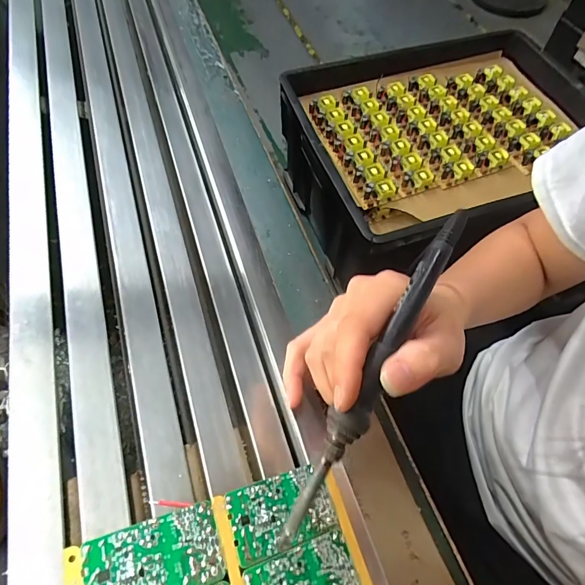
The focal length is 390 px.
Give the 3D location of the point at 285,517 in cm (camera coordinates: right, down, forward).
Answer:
(-0.4, 12.9, 22.4)

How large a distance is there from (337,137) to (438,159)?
0.592ft

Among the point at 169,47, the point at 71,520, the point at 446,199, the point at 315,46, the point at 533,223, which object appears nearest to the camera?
the point at 71,520

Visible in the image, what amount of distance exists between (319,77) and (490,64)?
38.8 cm

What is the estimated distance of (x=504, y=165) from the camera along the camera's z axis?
0.688m

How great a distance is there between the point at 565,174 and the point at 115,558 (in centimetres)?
40.2

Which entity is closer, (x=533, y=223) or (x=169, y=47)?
(x=533, y=223)

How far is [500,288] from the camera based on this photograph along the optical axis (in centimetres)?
36.5

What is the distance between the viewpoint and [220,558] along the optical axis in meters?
0.202

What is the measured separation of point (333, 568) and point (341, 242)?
1.872 feet

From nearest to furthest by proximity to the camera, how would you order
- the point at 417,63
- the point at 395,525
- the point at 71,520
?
the point at 71,520 < the point at 395,525 < the point at 417,63

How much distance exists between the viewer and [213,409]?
0.267 meters

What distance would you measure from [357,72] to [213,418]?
0.767 meters

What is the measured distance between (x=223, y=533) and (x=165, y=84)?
44.7 cm

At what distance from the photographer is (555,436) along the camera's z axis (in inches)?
14.70

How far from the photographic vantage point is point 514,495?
0.407m

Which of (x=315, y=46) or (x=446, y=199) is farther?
(x=315, y=46)

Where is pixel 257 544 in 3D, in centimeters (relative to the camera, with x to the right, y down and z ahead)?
(-1.9, 13.6, 21.2)

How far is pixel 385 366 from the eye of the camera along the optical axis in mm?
201

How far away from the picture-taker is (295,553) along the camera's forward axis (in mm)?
217

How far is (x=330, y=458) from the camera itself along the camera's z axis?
20.6 cm

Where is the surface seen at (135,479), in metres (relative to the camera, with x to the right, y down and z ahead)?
(-0.097, 0.116, 0.244)

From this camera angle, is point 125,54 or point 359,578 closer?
point 359,578
